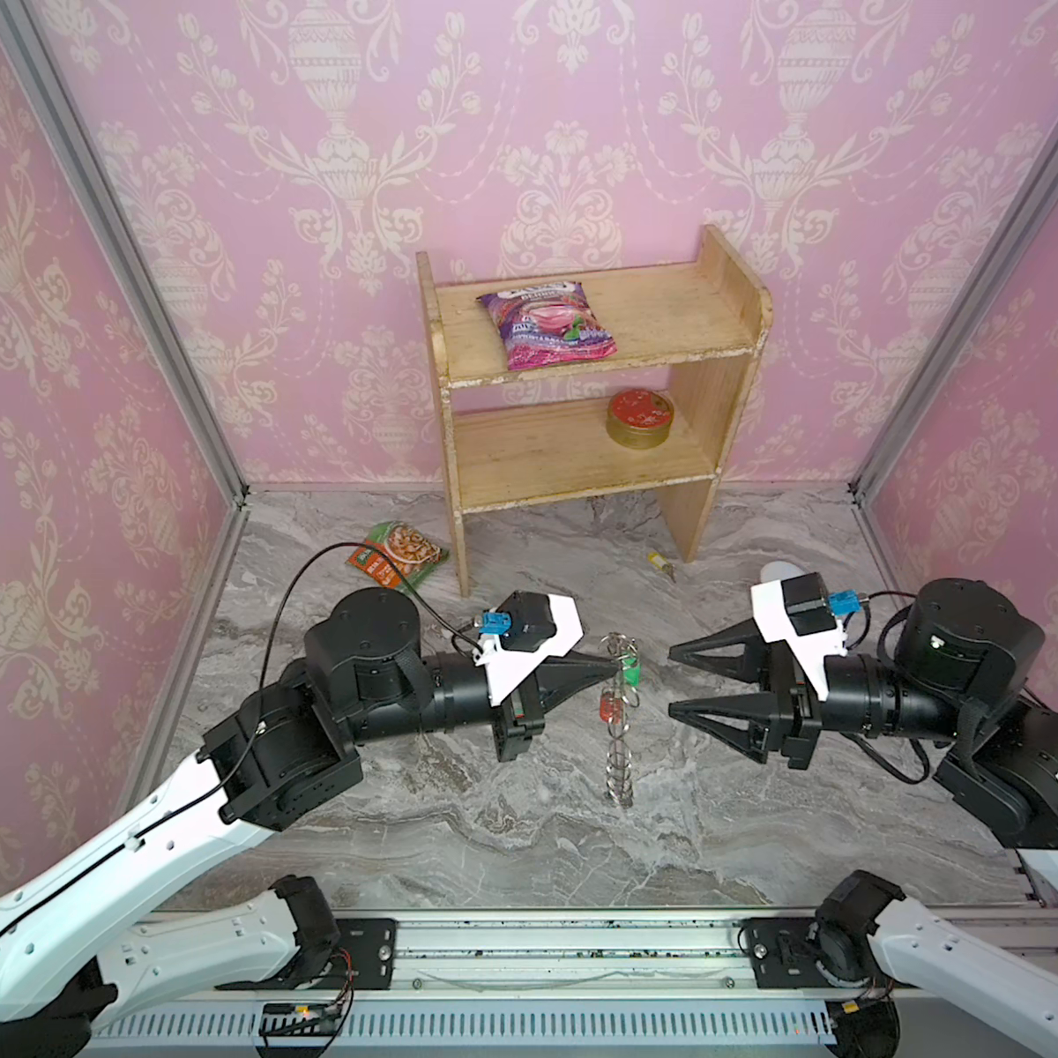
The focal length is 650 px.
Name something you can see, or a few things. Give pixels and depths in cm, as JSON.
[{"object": "round red-lid tin", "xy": [640, 420], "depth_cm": 98.0}, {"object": "wooden two-tier shelf", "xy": [642, 382], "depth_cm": 108.9}, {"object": "purple snack bag", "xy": [552, 324], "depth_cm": 77.2}]
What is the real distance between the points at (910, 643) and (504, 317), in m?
0.56
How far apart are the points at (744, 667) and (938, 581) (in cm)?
15.7
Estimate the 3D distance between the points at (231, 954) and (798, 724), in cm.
51.5
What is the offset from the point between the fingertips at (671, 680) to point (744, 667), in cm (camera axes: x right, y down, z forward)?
6.4, -0.7, 1.6
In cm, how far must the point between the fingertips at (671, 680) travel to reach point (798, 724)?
10.1
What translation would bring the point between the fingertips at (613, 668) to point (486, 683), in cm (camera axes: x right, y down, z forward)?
-9.8, 0.1, -5.2
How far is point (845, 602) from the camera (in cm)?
42.6
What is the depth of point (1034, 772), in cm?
40.4
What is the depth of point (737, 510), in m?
1.21
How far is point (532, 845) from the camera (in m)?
0.83
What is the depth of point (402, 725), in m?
0.46
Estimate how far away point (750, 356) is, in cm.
81.0
